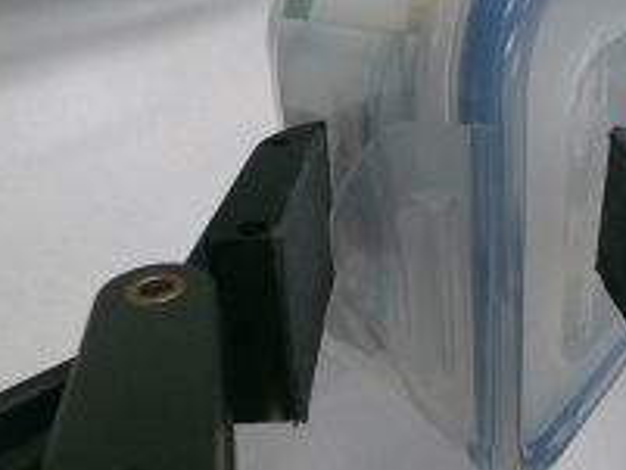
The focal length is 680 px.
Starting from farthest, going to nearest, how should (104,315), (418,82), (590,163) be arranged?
1. (590,163)
2. (418,82)
3. (104,315)

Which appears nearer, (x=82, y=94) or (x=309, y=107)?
(x=309, y=107)

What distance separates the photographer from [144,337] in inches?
2.79

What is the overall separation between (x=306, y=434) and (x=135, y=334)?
10.9 cm

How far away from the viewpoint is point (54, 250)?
17.1 centimetres

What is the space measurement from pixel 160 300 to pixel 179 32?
15.5 cm

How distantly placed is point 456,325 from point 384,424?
0.08m

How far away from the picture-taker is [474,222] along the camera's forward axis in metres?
0.10

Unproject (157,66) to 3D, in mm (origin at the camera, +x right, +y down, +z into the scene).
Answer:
(-44, -49, 205)

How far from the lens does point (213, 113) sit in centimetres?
20.5

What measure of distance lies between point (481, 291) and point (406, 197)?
0.061 ft

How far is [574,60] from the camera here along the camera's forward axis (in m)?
0.10

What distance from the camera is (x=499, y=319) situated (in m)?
0.10

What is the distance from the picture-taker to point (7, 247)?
0.17 m

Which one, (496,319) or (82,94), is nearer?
(496,319)

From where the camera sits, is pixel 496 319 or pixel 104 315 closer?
pixel 104 315

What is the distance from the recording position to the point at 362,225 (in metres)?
0.12

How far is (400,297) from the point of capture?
11.8cm

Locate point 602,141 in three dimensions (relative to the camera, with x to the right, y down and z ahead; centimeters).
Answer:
(5.4, -1.7, 11.9)

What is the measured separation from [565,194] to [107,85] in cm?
13.5

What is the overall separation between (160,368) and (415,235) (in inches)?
2.02

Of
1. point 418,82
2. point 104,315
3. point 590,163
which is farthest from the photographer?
point 590,163

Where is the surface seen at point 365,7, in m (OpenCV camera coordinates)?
(0.008, -0.035, 0.104)
